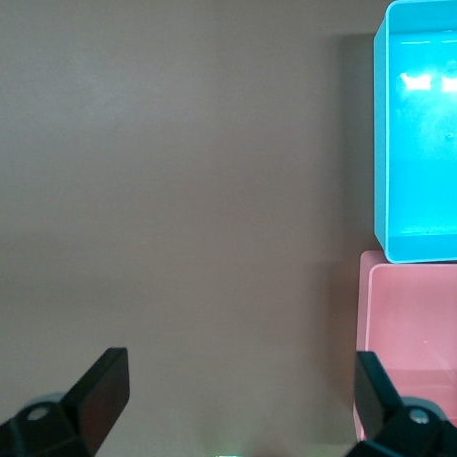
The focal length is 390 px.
Input: please estimate depth for the blue bin
In centimeters, please. A rough figure will do. Number only.
Output: 52
